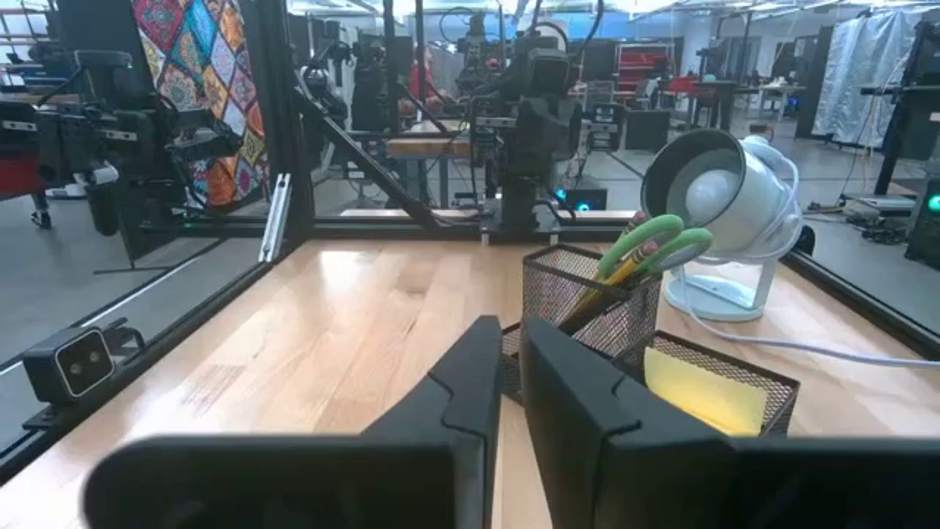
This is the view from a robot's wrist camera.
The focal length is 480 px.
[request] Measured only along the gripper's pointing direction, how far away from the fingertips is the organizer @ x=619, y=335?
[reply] Roughly 23.5 centimeters ahead of the tips.
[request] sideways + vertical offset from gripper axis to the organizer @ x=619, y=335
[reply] The gripper should go 10.7 centimeters to the right and 13.0 centimeters down.
